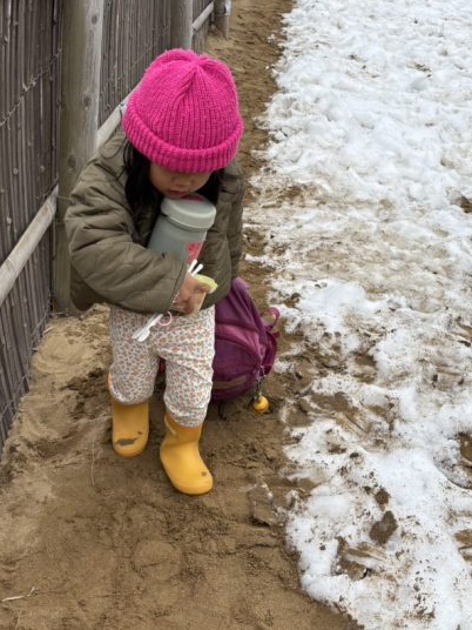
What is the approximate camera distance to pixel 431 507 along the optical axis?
2509 millimetres

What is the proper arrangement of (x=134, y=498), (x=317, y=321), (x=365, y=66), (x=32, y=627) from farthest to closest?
1. (x=365, y=66)
2. (x=317, y=321)
3. (x=134, y=498)
4. (x=32, y=627)

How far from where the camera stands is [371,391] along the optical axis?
2965mm

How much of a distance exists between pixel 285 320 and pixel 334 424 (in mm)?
669

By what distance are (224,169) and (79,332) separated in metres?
1.23

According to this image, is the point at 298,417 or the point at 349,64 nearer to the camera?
the point at 298,417

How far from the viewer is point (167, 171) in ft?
6.77

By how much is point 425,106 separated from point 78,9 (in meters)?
3.48

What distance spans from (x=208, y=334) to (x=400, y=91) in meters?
4.17

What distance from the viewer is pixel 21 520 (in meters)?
2.38

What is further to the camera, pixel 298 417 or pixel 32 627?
pixel 298 417

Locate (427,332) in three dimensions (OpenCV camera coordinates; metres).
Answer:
(0.77, 0.07, 3.32)

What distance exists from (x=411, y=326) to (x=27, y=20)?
1878 mm

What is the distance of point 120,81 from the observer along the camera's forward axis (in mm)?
3907

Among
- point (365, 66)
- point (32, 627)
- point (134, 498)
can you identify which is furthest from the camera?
point (365, 66)

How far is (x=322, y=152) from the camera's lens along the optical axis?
4.96m

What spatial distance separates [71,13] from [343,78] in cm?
371

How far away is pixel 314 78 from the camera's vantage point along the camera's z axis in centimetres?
615

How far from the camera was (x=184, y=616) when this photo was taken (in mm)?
2135

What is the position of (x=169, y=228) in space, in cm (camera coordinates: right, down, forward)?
(-17, -23, 212)

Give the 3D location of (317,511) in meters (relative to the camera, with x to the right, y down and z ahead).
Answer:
(0.24, 0.58, 2.48)

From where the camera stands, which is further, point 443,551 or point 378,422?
point 378,422

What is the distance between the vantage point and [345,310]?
3432 millimetres
